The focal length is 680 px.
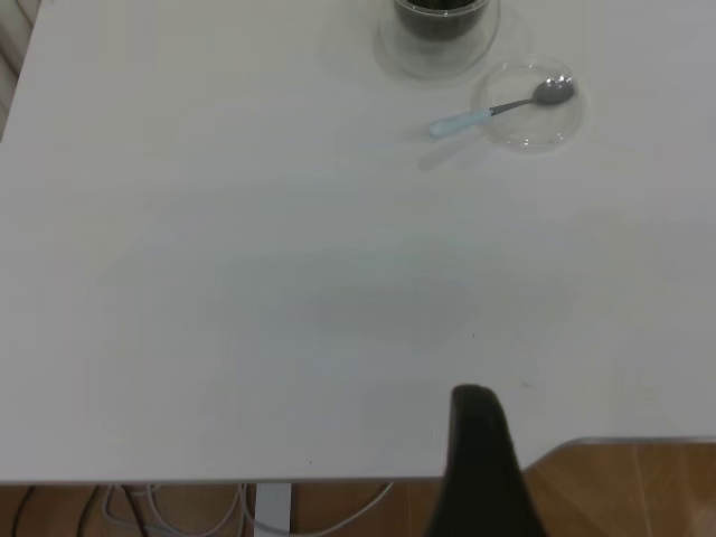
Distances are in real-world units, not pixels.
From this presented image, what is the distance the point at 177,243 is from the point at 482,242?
0.237m

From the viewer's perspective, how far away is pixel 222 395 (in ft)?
1.588

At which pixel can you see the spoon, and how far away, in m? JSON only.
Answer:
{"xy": [498, 109], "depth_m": 0.574}

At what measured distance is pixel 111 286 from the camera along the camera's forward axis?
524 mm

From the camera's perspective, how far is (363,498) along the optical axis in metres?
1.176

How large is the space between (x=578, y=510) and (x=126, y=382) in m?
0.973

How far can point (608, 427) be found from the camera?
0.464 meters

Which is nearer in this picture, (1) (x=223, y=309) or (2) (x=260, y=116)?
(1) (x=223, y=309)

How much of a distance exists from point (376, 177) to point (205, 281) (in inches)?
6.26

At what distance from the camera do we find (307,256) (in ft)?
1.729

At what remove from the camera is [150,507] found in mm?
1225

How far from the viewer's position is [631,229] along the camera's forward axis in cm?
52.4

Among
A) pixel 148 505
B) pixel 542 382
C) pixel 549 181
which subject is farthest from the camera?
pixel 148 505

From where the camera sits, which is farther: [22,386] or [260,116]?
[260,116]

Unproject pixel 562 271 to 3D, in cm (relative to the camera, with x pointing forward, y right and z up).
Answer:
(51.3, 14.6, 0.4)

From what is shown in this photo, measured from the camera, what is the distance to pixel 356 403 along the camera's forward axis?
47.8cm

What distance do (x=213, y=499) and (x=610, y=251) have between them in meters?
0.917

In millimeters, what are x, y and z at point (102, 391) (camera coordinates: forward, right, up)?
(489, -186, -81)
